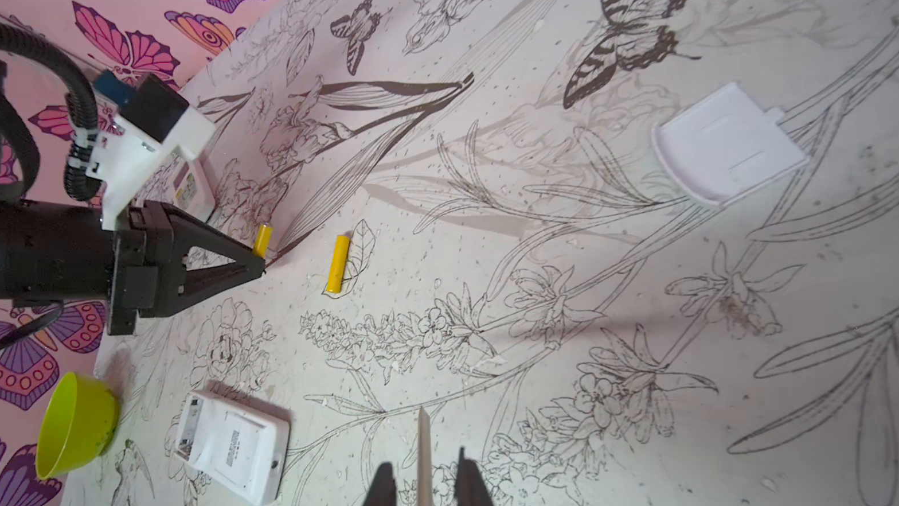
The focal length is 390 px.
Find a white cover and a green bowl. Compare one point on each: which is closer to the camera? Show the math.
White cover: pixel (731, 153), depth ≈ 17.4 cm
Green bowl: pixel (74, 428), depth ≈ 43.4 cm
Compare the depths: 17.4 < 43.4
Answer: white cover
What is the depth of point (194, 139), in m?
0.254
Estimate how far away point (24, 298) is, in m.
0.222
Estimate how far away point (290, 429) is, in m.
0.298
